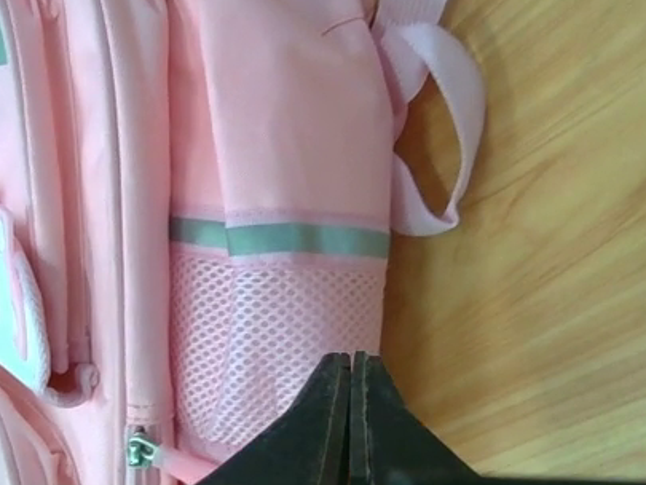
Which has the lower depth value, the spot at [11, 433] or the spot at [493, 107]? -> the spot at [493, 107]
I'd like to know which is nearer the camera: the spot at [386, 429] or the spot at [200, 463]. -> the spot at [386, 429]
how far away is the spot at [165, 169] from the camera in this shot -> 23.8 cm
Depth-wise, the spot at [394, 465] or the spot at [161, 433]: which comes first? -> the spot at [394, 465]
